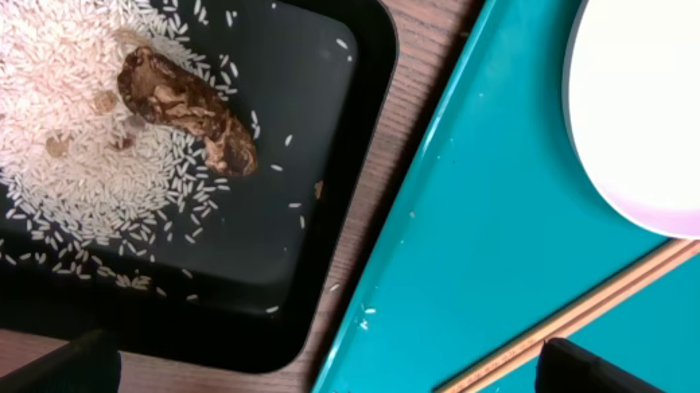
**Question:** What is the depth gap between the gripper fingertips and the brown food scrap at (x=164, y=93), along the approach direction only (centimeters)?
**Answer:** ~11.8 centimeters

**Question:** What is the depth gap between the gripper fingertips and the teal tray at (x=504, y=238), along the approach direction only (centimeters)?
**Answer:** ~14.6 centimeters

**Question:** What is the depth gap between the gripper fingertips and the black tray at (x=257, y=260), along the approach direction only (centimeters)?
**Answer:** ~13.2 centimeters

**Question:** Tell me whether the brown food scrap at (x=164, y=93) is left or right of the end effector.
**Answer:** left

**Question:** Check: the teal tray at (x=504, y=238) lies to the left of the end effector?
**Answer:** no

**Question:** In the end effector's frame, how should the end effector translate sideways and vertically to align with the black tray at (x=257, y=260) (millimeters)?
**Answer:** 39 millimeters left and 64 millimeters down

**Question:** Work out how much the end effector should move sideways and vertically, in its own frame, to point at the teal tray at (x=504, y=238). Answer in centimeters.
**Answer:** 10.1 centimeters right and 5.9 centimeters down

